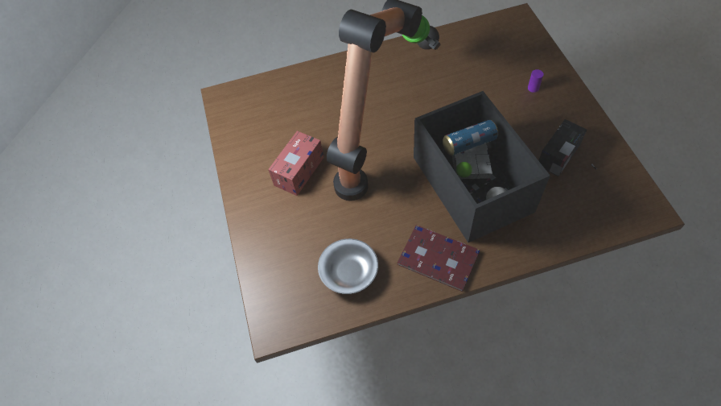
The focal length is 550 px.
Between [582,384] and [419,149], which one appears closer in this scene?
[419,149]

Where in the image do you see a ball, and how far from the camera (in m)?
(463, 169), 1.379 m

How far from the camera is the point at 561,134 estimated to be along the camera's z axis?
1478mm

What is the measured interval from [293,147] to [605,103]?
1.778m

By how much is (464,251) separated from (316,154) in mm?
479

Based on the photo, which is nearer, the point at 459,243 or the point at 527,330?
the point at 459,243

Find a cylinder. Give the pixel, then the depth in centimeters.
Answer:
[535,80], 161.4 centimeters

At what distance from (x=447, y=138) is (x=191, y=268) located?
1383mm

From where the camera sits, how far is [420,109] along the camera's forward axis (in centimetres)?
164.8

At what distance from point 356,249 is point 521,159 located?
468mm

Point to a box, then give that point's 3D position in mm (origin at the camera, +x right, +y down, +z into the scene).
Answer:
(562, 147), at (530, -147, 1458)

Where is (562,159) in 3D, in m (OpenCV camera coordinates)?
(0.523, -0.114, 1.438)

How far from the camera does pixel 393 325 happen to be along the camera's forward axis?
6.978 feet

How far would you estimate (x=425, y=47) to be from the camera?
1575 millimetres

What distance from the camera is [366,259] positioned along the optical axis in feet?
4.562

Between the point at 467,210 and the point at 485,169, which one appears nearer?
the point at 467,210

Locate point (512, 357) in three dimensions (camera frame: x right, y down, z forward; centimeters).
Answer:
(56.0, 56.6, 203.6)

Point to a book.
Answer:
(438, 258)

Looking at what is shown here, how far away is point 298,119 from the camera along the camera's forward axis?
1.657 metres

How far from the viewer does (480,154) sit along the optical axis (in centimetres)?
144.6

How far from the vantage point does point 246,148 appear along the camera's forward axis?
5.290 feet
